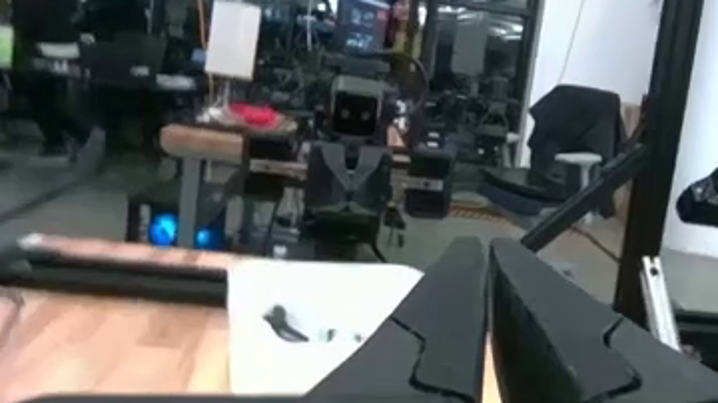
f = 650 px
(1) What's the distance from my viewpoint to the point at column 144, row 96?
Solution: 380.2 cm.
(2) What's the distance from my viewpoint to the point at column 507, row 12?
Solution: 447.0 cm.
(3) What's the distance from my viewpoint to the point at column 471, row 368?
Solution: 6.4 cm.
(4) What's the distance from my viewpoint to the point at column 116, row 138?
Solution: 389.9 cm.
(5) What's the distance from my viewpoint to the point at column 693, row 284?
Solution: 340.1 cm.
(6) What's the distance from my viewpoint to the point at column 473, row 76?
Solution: 456.6 cm.
